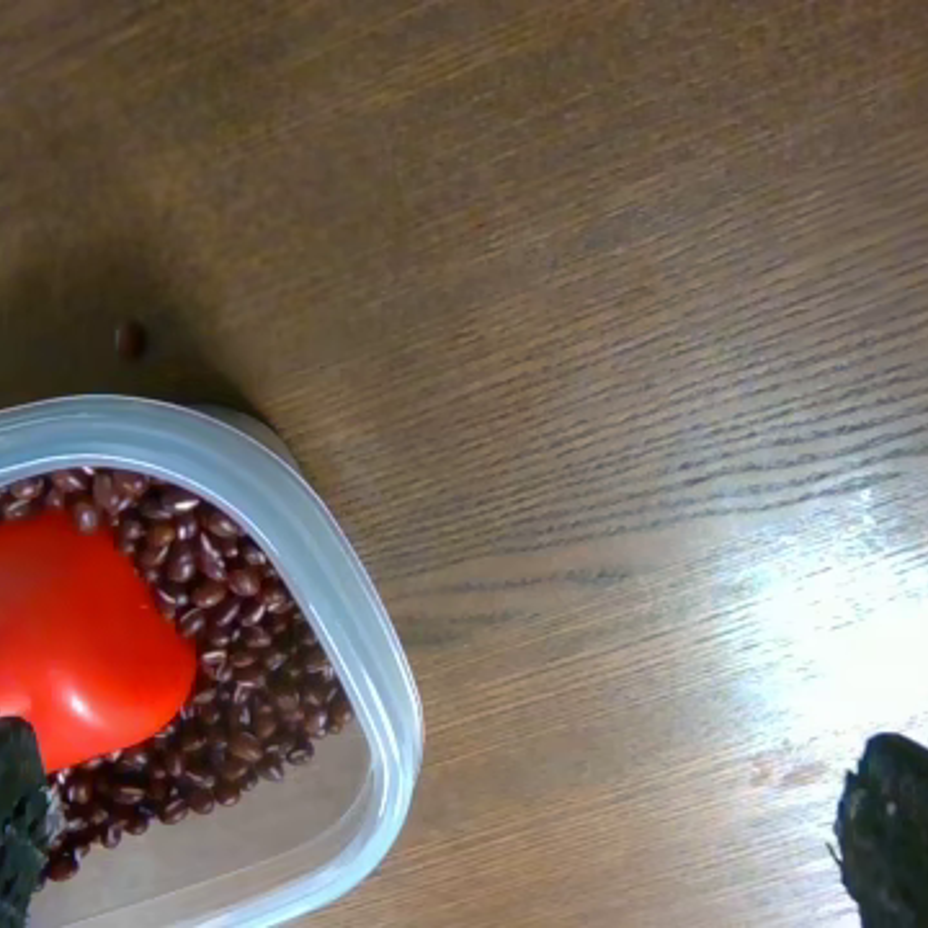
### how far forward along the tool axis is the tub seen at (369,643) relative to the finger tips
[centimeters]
~5.6 centimeters.

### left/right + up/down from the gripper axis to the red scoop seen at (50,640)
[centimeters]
Left: 8.2 centimeters, down: 3.2 centimeters.

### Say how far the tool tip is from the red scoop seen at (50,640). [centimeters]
~11.0 centimeters.

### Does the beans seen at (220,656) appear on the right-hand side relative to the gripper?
No.

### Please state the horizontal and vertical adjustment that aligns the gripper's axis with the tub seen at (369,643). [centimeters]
Left: 1.6 centimeters, down: 2.5 centimeters.

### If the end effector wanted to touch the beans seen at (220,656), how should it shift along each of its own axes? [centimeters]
Left: 5.4 centimeters, down: 4.8 centimeters, forward: 8.2 centimeters.

